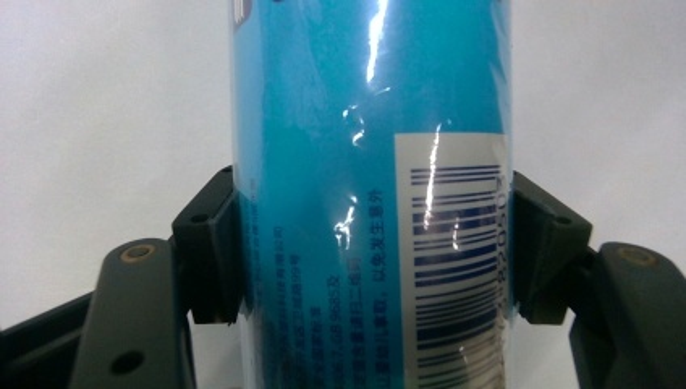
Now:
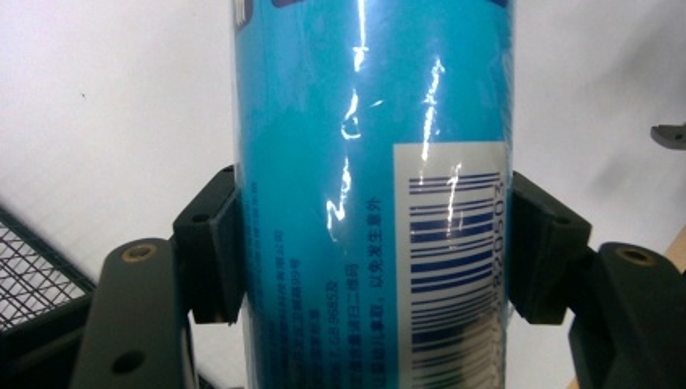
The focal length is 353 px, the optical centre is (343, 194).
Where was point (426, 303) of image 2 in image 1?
moved
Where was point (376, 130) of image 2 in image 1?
moved
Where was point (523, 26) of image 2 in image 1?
out of view
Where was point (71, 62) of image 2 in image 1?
out of view
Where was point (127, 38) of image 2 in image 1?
out of view
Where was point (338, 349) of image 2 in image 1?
moved
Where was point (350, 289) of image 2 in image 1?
moved
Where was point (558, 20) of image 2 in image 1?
out of view
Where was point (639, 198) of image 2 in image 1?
out of view
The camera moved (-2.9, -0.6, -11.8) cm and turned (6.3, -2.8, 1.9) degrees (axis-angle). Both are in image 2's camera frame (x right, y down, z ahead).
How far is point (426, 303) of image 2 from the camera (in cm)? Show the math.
In image 1: it moved, so can't triangulate
Estimated depth ≈ 7.0 cm
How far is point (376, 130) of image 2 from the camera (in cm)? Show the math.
In image 1: it moved, so can't triangulate
Estimated depth ≈ 6.5 cm
